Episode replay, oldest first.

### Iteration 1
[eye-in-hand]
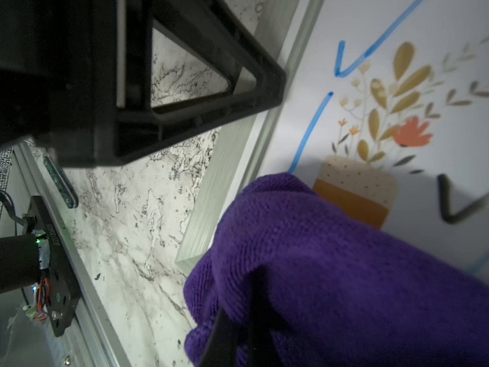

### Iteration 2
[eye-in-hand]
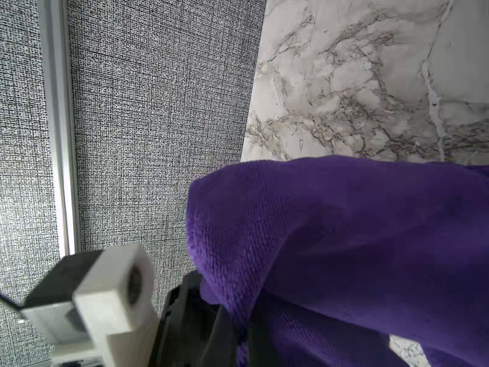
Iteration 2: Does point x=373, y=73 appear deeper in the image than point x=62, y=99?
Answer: No.
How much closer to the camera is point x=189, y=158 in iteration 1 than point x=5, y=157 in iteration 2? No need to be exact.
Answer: 10 inches.
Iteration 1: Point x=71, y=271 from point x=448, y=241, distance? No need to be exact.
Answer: 12 inches.
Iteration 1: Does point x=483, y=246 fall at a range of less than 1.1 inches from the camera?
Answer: No.
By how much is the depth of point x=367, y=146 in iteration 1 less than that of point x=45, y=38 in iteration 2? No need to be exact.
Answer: 10 inches.
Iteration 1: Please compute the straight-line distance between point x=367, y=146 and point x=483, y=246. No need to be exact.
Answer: 2 inches.
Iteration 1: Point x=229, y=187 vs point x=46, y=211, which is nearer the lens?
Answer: Point x=229, y=187.
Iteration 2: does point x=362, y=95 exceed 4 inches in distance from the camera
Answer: Yes.
